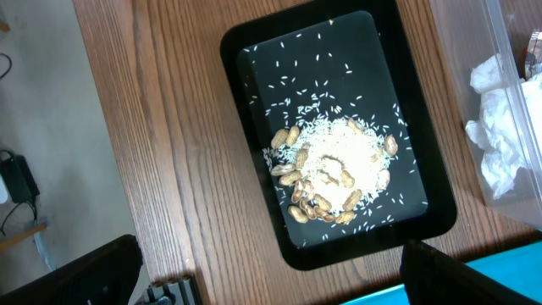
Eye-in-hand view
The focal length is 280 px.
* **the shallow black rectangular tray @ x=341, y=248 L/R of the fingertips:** Right
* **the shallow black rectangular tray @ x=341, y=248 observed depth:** 31.9cm
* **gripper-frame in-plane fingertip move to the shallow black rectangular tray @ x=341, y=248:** 8.2cm right and 16.8cm down
